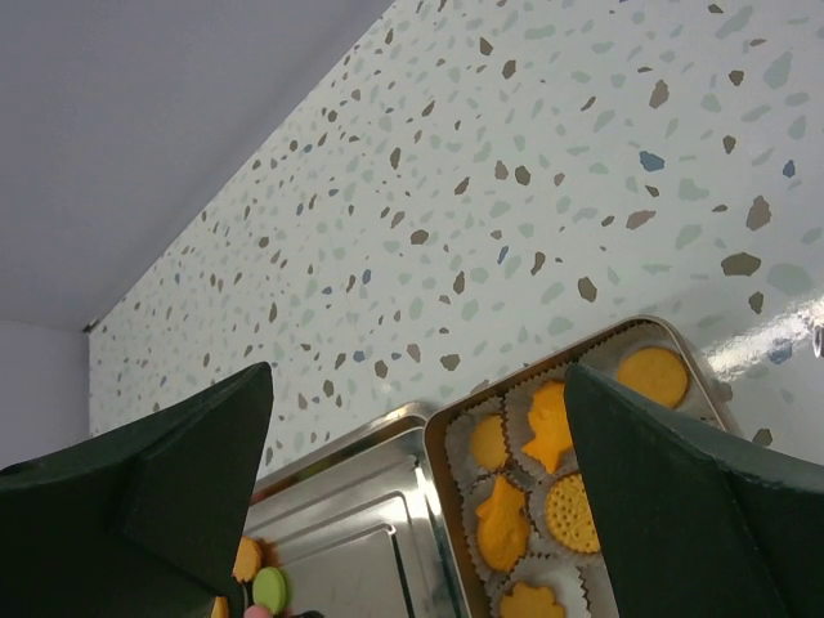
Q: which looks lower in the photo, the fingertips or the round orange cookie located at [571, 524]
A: the round orange cookie located at [571, 524]
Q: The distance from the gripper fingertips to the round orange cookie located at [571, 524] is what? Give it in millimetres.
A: 226
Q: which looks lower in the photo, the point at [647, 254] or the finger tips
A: the finger tips
